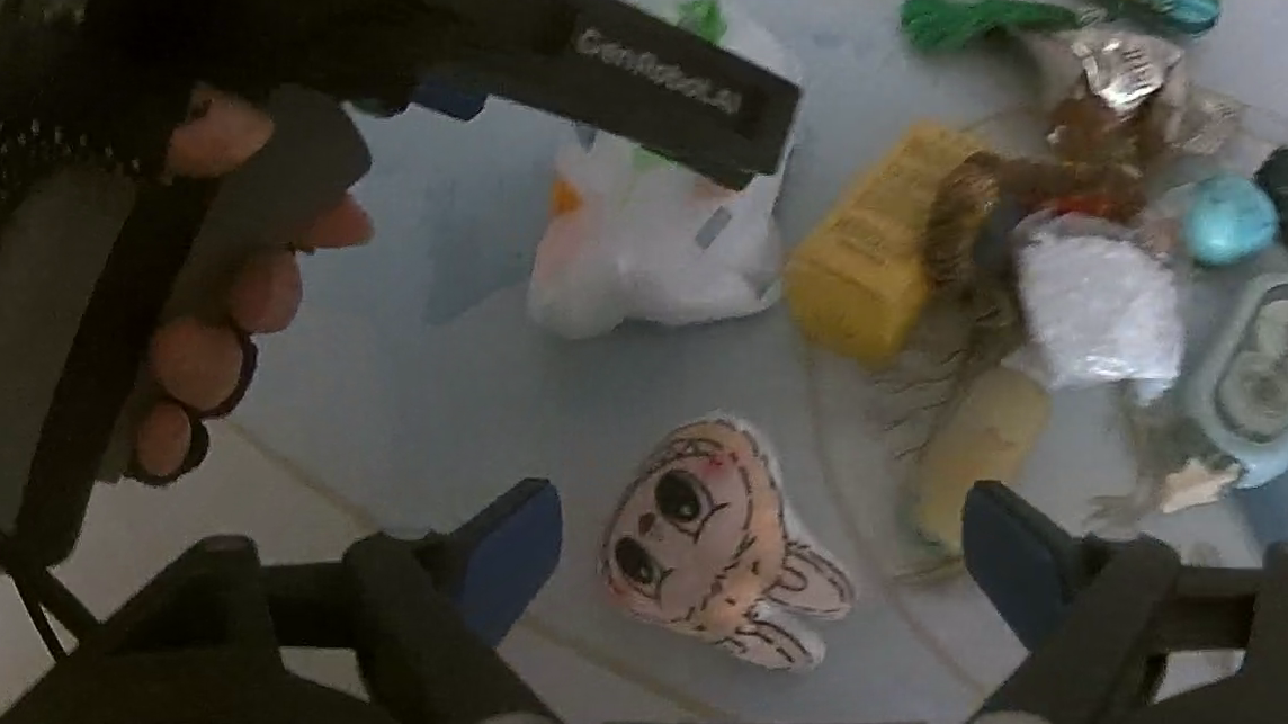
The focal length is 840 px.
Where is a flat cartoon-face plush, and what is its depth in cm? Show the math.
Pixel: (718, 573)
Opposite edges: (629, 484), (850, 609)
Apparent size = √((850 − 629)² + (609 − 484)²) = 254 px
Physical size ≈ 5.5 cm
Distance = focal length × physical size / apparent size = 840 × 5.5 / 254 = 18.2 cm
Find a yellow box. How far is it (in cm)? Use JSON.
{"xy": [876, 252], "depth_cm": 22.1}
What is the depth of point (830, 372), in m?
0.237
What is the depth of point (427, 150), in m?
0.308
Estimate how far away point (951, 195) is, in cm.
22.0
